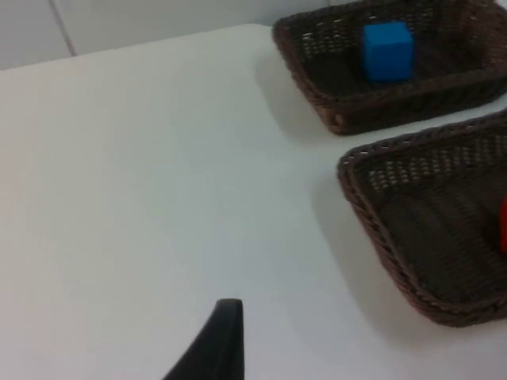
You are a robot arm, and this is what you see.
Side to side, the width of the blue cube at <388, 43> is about 57 millimeters.
